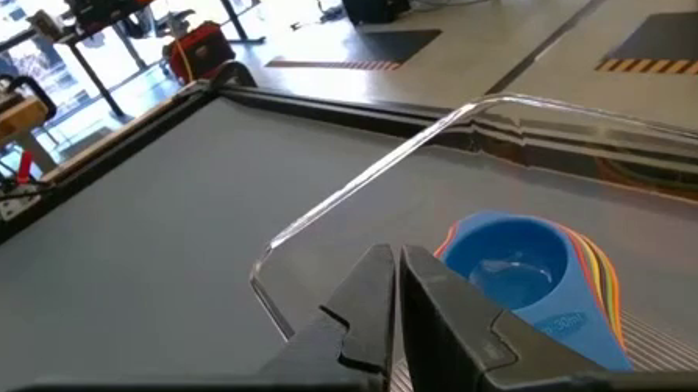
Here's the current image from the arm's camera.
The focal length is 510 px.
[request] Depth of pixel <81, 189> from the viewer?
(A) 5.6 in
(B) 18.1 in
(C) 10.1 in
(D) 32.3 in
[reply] D
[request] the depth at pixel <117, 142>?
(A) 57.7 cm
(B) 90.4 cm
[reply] B
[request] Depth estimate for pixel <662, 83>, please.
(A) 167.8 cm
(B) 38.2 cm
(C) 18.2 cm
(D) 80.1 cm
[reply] A
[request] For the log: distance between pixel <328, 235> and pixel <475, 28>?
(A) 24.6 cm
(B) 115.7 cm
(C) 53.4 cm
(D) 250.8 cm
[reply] D
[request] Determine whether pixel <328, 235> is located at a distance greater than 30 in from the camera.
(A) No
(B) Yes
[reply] A
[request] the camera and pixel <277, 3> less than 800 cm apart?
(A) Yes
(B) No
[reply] A
